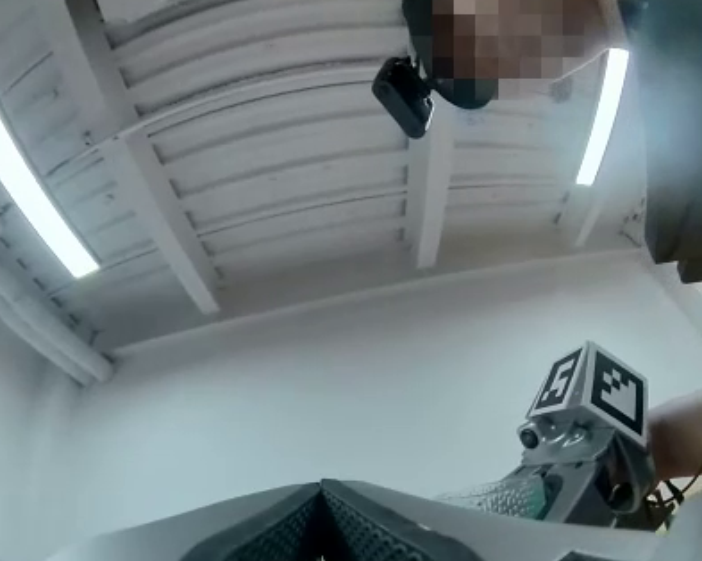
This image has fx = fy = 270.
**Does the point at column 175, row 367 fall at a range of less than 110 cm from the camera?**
No

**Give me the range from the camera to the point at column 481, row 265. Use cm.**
203.9 cm

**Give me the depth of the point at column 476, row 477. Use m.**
1.104 m

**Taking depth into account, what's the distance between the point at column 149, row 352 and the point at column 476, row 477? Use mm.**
2566 mm

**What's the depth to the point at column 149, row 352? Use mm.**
1880 mm

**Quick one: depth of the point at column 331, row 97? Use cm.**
140.5 cm

